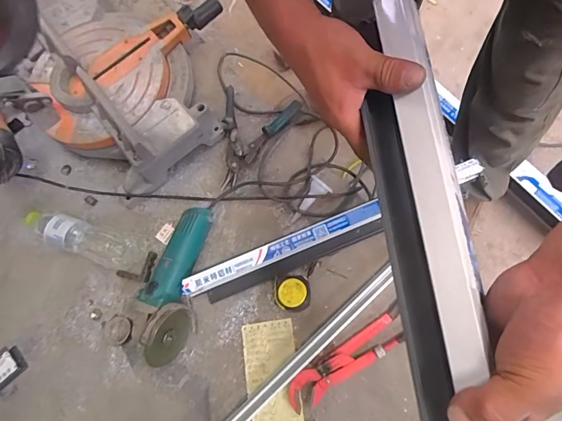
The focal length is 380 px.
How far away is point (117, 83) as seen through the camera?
29.54 inches

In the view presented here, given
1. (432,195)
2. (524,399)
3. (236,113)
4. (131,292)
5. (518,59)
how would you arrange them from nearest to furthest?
(524,399)
(432,195)
(518,59)
(131,292)
(236,113)

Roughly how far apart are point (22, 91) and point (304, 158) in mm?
493

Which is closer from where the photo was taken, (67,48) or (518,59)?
(518,59)

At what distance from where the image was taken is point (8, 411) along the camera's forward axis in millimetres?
664

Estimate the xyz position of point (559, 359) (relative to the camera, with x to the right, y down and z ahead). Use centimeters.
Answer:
(16.0, 8.6, 20.8)

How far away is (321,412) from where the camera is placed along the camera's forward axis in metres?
0.621

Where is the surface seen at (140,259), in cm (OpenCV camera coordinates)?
(-26.2, 9.2, 74.0)

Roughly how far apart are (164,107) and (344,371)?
0.572 m

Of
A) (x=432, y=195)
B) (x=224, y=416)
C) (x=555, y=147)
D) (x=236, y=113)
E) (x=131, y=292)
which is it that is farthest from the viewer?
(x=555, y=147)

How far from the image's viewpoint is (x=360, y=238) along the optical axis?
69.2 centimetres

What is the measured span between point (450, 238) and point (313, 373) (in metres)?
0.442

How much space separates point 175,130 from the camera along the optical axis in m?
0.725

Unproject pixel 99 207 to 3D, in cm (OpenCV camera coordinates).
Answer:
(-35.2, -0.7, 77.4)

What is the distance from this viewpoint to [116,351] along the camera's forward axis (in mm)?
691

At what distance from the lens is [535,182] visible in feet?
2.783

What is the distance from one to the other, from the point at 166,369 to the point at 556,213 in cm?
88.7

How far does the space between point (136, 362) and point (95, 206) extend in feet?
1.009

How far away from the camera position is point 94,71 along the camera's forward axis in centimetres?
75.1

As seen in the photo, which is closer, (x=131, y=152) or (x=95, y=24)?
(x=131, y=152)

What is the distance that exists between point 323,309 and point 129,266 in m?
0.367

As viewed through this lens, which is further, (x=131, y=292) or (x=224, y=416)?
(x=131, y=292)

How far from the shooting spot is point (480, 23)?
3.630 feet
